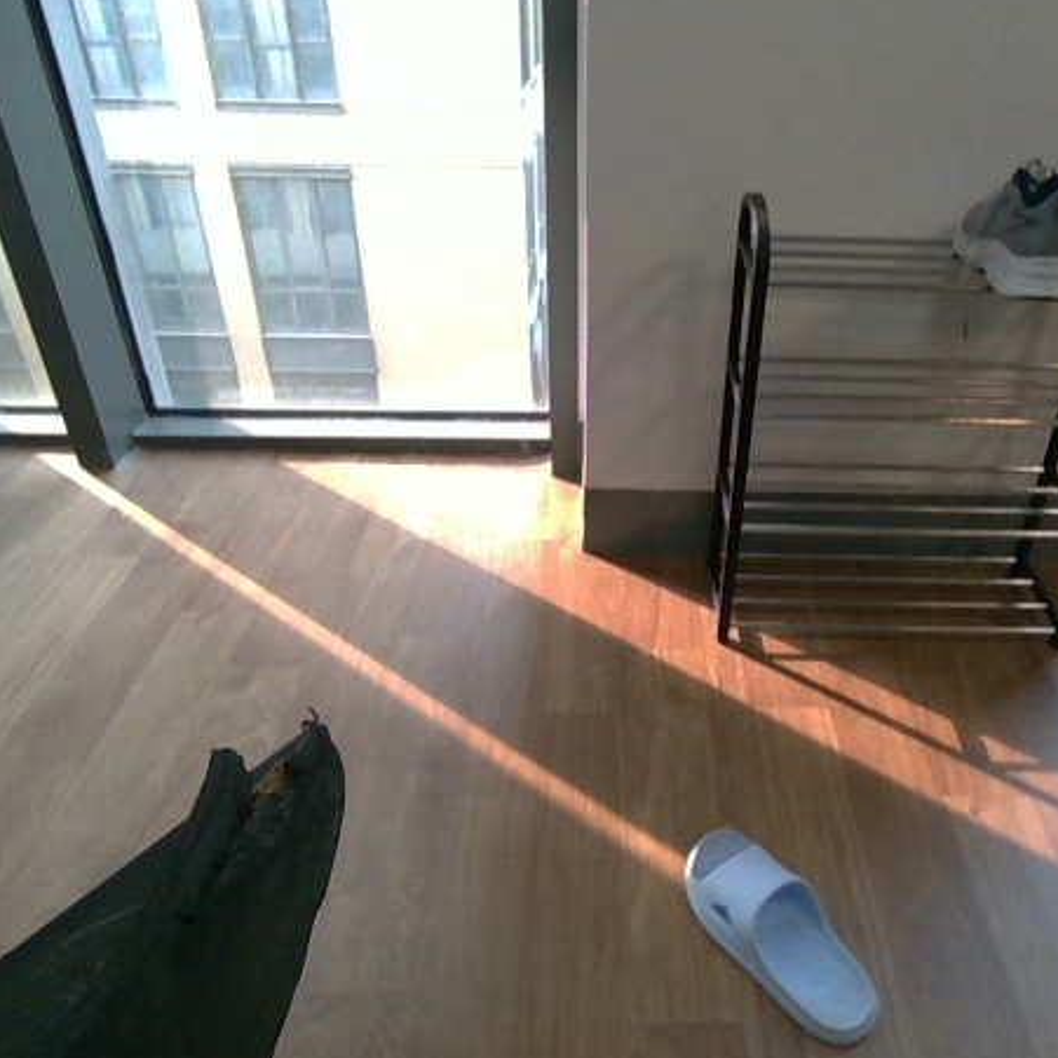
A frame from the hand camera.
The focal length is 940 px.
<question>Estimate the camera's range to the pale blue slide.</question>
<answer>81.6 cm.</answer>
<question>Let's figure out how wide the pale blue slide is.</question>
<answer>8.5 cm.</answer>
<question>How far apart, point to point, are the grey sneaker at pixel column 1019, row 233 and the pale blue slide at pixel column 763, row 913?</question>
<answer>69.9 cm.</answer>
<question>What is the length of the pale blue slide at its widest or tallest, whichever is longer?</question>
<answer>20.8 cm.</answer>
